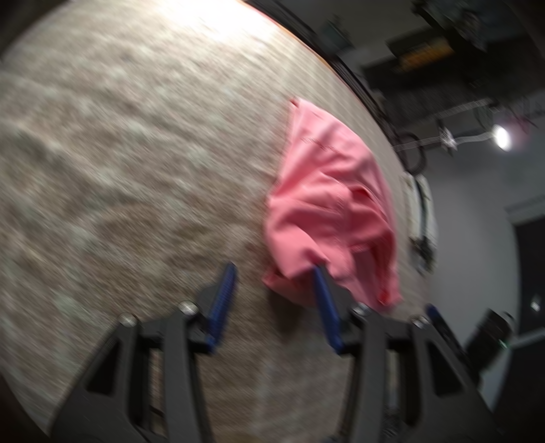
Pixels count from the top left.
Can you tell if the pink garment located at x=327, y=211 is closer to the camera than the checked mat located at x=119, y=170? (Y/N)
N
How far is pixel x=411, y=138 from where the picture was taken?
Approximately 114.4 cm
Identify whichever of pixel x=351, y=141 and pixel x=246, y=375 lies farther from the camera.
Pixel x=351, y=141
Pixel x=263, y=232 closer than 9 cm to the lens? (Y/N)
N
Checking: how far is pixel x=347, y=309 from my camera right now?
Approximately 7.8 cm
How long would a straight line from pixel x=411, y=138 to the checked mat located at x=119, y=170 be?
Approximately 156.4 cm
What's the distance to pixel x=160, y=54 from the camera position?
Approximately 13.1 cm
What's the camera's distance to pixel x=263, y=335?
Approximately 14.5 cm
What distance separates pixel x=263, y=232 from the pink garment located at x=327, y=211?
Approximately 5.3 cm
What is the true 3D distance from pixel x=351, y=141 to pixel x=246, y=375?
Approximately 23.8 cm
